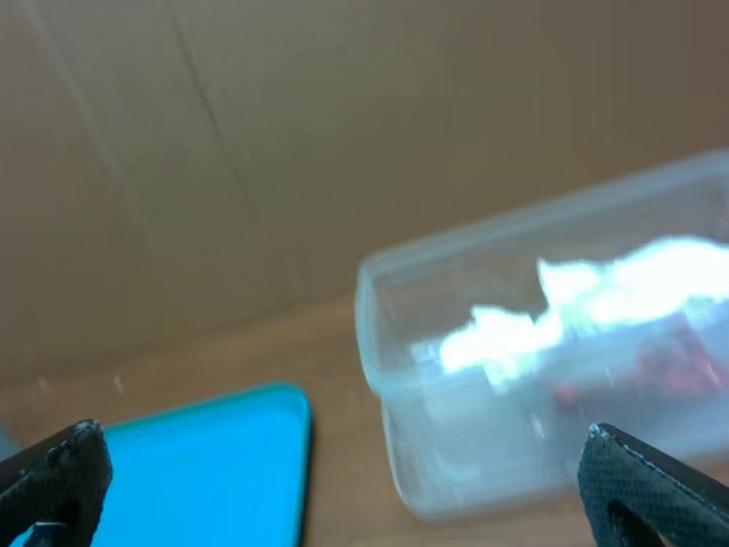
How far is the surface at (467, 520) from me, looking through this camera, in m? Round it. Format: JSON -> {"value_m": 0.30}
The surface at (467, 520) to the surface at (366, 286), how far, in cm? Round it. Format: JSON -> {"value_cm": 18}
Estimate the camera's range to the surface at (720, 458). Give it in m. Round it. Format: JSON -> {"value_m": 0.29}
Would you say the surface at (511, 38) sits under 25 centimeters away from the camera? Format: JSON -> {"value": false}
